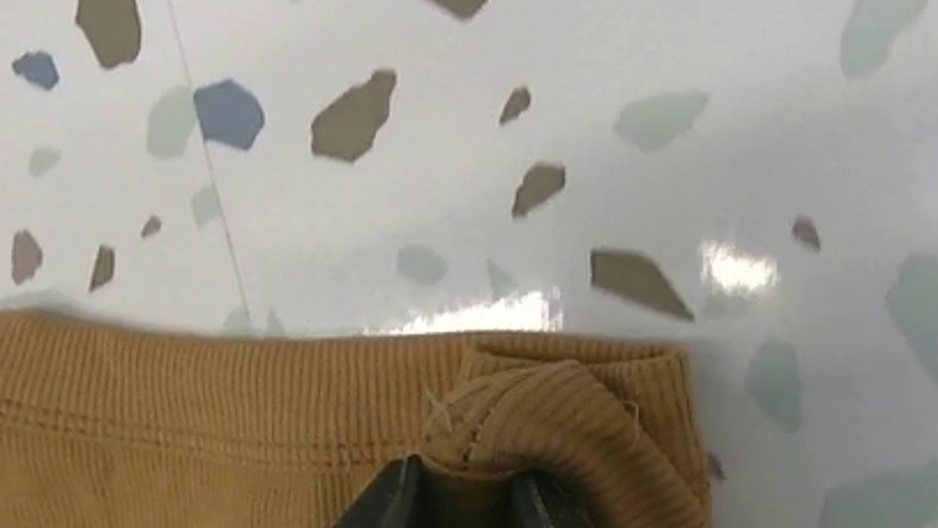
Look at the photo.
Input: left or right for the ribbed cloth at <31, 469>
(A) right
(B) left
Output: B
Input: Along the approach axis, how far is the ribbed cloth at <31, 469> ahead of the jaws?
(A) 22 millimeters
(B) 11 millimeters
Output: A
